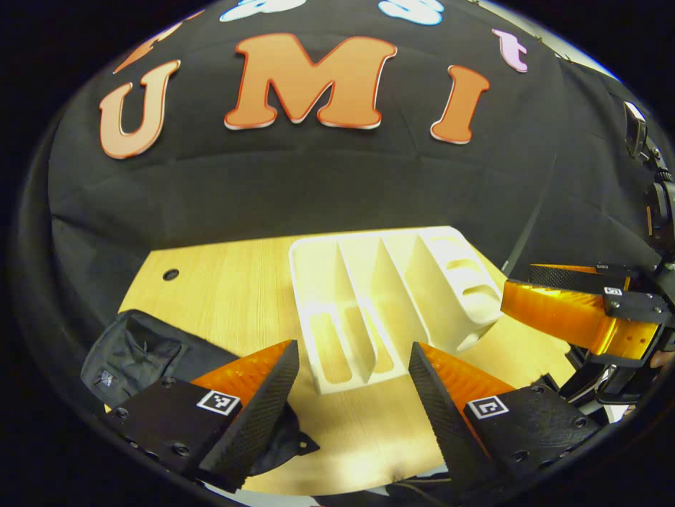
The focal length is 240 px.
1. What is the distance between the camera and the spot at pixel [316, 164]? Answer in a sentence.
It's about 56.4 cm away.
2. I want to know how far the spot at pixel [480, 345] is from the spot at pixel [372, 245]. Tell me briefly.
approx 36.3 cm
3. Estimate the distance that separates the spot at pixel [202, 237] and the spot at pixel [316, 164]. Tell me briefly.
About 43.5 cm, straight-line.
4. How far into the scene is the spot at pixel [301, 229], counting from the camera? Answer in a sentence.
It's 72.1 cm away.
